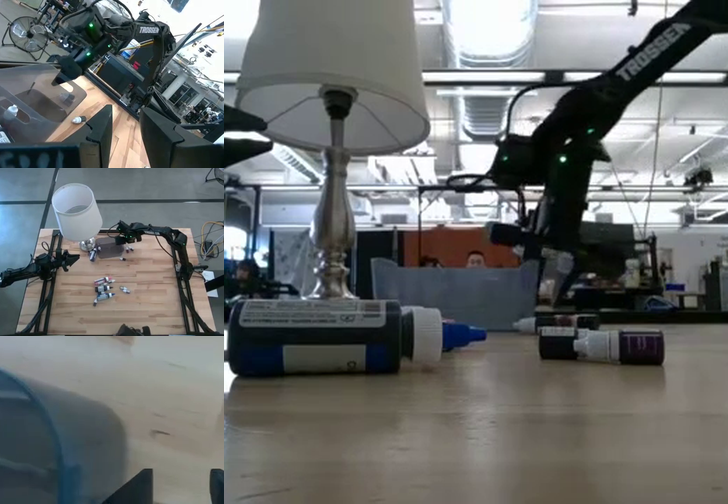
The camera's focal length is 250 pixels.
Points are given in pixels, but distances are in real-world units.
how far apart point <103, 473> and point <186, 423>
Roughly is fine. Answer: approximately 5 cm
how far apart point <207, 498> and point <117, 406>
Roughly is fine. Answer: approximately 7 cm
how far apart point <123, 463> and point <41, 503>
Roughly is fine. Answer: approximately 6 cm
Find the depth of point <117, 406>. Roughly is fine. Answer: approximately 14 cm
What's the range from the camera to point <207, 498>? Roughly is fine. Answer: approximately 13 cm
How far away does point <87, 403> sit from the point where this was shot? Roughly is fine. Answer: approximately 14 cm
